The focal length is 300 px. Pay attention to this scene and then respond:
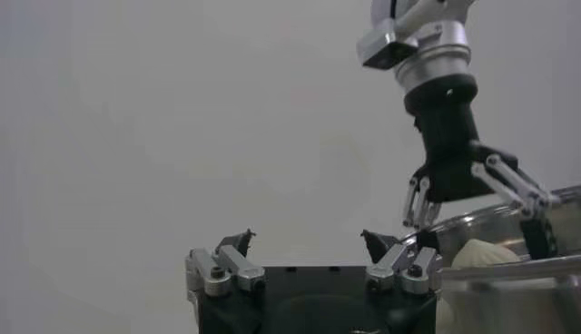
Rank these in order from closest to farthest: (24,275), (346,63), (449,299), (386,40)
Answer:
(449,299)
(386,40)
(24,275)
(346,63)

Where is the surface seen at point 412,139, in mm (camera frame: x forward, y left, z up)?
(695, -284, 76)

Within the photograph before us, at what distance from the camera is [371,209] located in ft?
2.146

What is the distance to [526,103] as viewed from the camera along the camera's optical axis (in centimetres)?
75.7

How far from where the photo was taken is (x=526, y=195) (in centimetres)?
23.3

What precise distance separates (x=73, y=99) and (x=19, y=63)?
0.115 meters

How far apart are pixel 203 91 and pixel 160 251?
328 millimetres

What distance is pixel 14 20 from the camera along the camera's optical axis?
56.5 cm

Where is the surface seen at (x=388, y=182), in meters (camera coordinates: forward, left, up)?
(0.670, -0.220, -0.024)

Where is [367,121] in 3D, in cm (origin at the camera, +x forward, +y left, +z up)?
(68.1, -17.4, 11.5)

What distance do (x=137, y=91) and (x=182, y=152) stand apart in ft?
0.502

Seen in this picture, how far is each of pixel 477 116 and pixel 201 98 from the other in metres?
0.651

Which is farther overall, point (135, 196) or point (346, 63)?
point (346, 63)

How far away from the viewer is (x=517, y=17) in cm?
79.5

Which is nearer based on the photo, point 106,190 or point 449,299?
point 449,299

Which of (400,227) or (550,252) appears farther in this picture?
(400,227)

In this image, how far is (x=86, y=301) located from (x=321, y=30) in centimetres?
72.3

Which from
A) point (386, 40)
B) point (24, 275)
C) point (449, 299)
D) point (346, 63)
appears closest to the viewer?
point (449, 299)

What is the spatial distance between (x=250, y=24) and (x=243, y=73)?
116mm

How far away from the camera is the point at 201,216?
1.913 feet

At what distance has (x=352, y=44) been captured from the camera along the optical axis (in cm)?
69.4

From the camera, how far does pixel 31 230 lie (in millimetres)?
527

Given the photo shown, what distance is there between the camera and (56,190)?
544 mm
